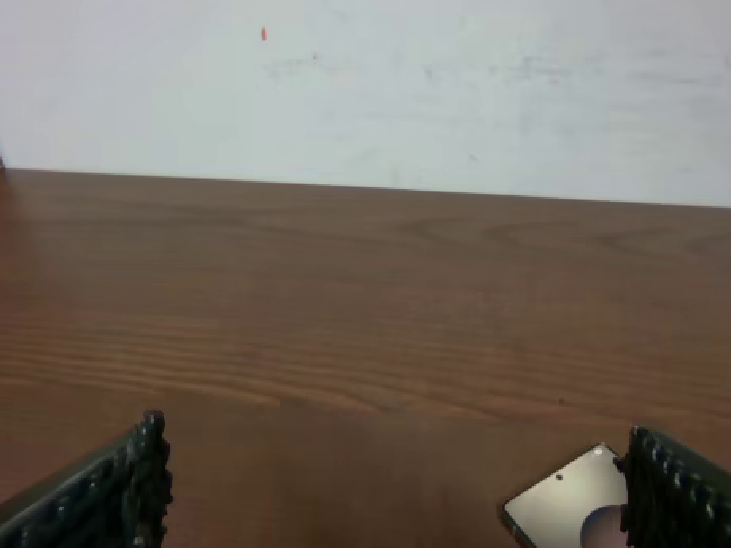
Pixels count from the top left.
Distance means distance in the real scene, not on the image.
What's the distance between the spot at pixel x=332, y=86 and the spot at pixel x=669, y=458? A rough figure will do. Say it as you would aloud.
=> Five hundred fifty-nine millimetres.
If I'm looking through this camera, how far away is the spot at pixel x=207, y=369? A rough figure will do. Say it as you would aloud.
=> Three hundred sixty-two millimetres.
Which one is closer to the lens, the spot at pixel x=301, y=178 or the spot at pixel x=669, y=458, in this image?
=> The spot at pixel x=669, y=458.
